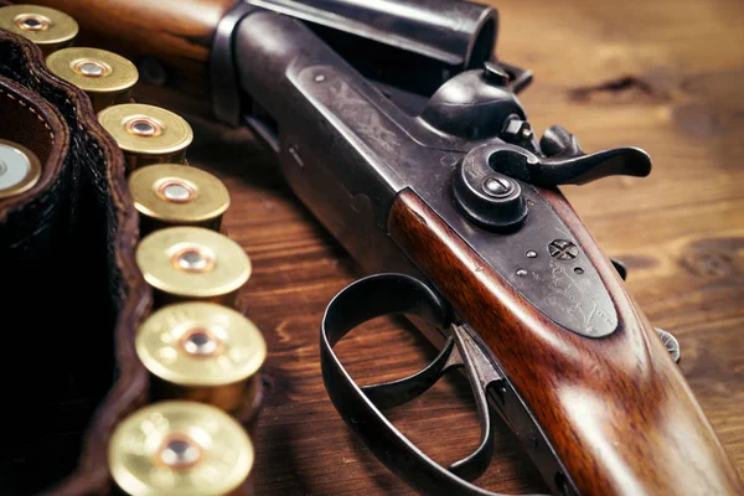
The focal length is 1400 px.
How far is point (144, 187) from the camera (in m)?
0.251
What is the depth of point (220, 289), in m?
0.235
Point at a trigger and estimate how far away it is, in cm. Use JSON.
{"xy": [479, 387], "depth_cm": 26.7}
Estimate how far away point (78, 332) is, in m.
0.267
